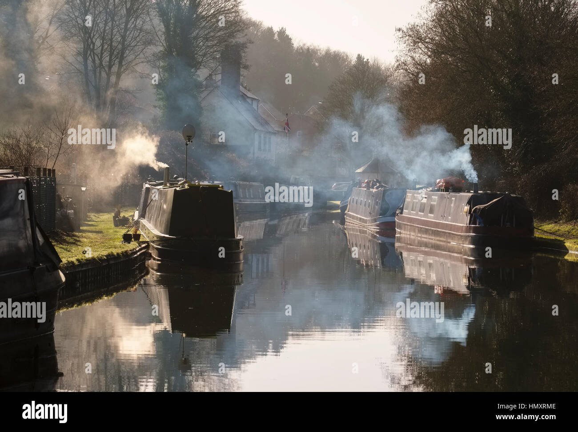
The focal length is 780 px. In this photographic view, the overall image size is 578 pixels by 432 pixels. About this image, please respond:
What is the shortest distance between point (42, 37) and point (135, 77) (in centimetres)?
1281

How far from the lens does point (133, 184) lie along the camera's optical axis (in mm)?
42719

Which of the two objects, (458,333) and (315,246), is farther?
(315,246)

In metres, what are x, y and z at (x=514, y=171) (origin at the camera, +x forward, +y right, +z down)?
(36.50, 10.60, -2.11)

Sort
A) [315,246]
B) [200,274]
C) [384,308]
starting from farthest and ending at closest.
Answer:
[315,246] > [200,274] > [384,308]

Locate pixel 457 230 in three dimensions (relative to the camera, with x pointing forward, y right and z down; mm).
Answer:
(28516, 6177, 522)

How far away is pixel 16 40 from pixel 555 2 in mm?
27827

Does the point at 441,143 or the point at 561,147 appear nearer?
the point at 561,147

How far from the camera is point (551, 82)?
28375 mm

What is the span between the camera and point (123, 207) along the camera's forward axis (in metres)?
40.8

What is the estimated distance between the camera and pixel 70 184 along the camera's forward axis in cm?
2816

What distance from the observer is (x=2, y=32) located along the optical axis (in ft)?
135

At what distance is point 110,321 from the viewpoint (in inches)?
508

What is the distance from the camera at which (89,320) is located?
12828 mm

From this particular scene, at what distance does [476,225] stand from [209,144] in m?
35.3

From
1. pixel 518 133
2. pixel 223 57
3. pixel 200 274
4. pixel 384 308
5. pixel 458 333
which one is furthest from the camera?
pixel 223 57

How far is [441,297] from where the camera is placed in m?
16.6

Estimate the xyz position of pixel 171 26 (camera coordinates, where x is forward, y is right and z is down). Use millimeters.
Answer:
(50969, -7715, -12455)

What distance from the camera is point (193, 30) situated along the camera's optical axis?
168 feet

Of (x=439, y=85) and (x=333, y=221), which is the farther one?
(x=333, y=221)

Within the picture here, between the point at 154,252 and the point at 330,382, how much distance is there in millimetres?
12793

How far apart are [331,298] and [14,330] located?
24.5 ft

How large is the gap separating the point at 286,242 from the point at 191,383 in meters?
21.8
